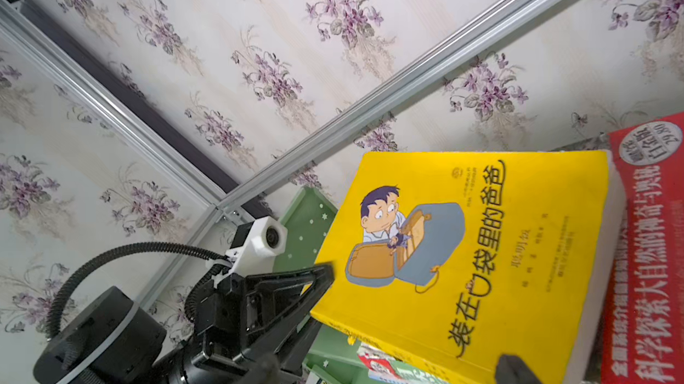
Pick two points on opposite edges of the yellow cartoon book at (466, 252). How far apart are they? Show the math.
Physical span ≈ 14.6 cm
Edge pixels: (440, 377), (487, 152)
Apparent span = √((487 − 440)² + (377 − 152)²) = 230 px
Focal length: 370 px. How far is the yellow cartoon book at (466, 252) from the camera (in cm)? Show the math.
Distance = focal length × physical span ÷ apparent span = 370 × 14.6 ÷ 230 = 23.5 cm
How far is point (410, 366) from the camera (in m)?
0.26
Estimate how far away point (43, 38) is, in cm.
72.3
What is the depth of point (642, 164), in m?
0.24
